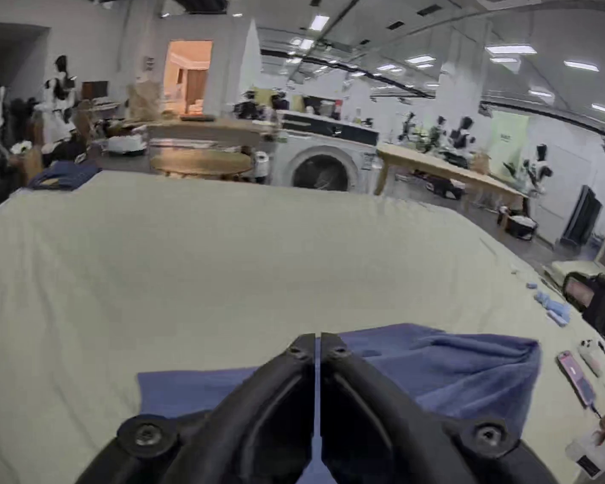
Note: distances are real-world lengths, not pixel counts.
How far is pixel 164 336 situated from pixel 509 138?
562.7cm

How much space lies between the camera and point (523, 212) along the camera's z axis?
2847 mm

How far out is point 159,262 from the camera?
0.41 metres

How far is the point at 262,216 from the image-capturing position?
66.0 centimetres

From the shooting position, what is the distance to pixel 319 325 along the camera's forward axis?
0.36 meters

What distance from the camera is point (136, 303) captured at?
0.31m

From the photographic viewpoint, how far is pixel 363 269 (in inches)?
20.32

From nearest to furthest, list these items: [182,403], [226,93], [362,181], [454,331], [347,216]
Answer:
[182,403]
[454,331]
[347,216]
[362,181]
[226,93]

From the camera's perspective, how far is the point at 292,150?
125.5 centimetres

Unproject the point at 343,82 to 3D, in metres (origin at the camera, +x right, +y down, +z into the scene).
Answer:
(1.269, -5.085, 6.542)

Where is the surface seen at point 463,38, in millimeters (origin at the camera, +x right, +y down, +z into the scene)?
(4209, -5322, 3861)

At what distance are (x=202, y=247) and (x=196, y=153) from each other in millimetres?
1589

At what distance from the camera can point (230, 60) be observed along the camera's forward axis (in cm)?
451.3

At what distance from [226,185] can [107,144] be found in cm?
349.1

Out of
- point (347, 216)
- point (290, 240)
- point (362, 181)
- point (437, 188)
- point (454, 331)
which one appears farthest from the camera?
point (437, 188)

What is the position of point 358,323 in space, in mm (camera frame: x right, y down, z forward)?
(91, 134, 378)

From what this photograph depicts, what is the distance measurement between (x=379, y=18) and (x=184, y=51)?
252.70 inches

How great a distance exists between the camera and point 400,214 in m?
0.87

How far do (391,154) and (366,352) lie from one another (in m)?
1.31

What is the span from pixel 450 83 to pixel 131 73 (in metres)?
7.83

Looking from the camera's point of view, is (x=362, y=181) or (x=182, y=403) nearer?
(x=182, y=403)

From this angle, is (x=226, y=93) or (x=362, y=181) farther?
(x=226, y=93)

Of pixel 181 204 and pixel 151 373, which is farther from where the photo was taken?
pixel 181 204
